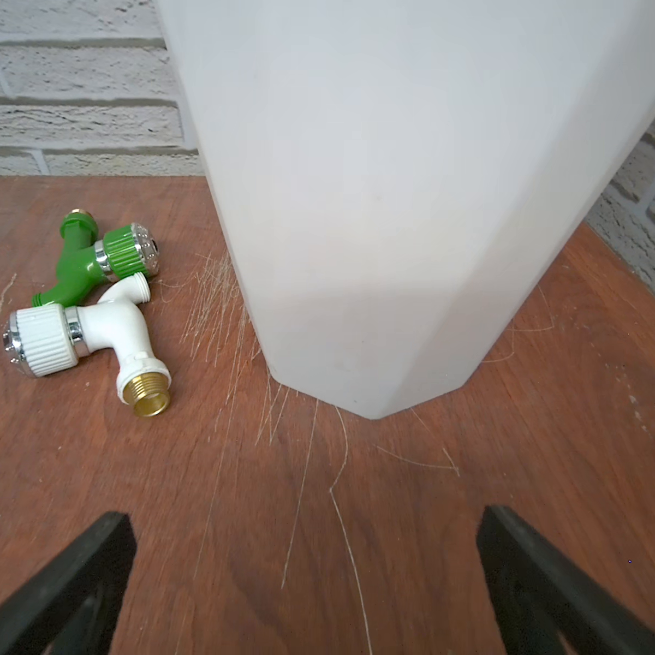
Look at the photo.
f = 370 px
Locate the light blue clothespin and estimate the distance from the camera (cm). I'd need a view that shows the light blue clothespin, and this one doesn't.
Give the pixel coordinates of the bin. (370,198)
